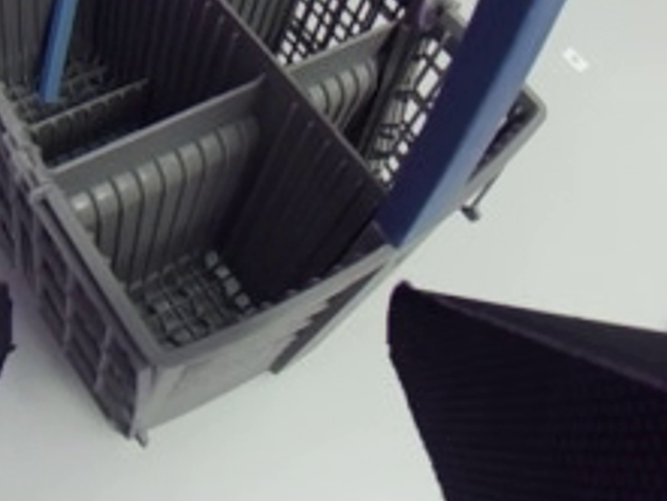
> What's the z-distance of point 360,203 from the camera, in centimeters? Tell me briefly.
About 18.3cm.
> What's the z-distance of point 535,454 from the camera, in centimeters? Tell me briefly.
About 7.4cm.
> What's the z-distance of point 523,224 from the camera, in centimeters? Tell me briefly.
About 35.1cm.
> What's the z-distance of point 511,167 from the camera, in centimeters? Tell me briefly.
About 36.7cm.
